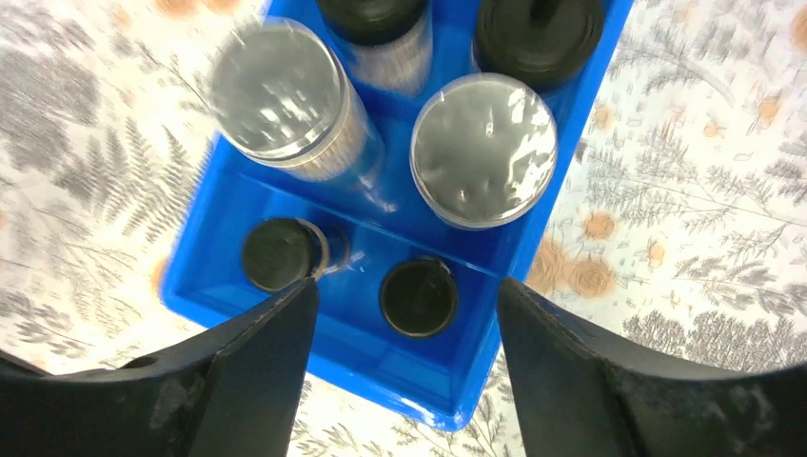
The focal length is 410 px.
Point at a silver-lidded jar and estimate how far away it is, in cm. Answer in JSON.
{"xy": [289, 113], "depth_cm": 16.9}
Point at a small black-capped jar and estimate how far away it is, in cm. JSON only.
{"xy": [379, 28], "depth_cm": 21.2}
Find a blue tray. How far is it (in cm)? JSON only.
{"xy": [422, 376], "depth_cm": 26.8}
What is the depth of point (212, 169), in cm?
24.6
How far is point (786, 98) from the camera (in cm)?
29.5
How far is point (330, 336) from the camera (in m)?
0.28
